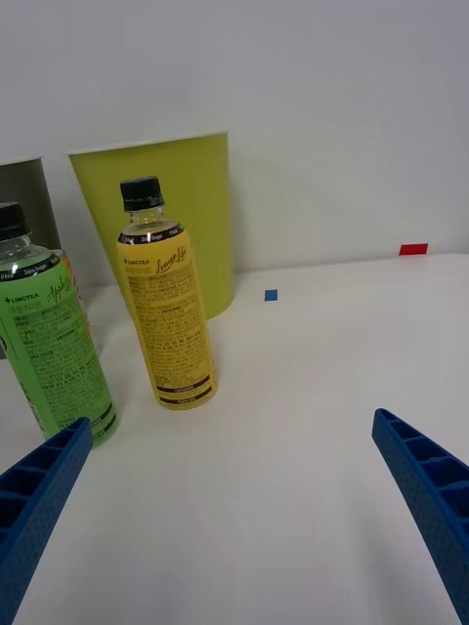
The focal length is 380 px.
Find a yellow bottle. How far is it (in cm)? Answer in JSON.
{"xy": [166, 312], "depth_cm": 31.4}
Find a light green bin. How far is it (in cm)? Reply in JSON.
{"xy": [185, 176], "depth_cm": 42.2}
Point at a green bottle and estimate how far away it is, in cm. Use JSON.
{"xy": [53, 352], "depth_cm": 28.3}
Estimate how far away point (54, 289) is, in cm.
27.2
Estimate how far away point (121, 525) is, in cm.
26.5
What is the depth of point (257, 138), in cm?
56.7
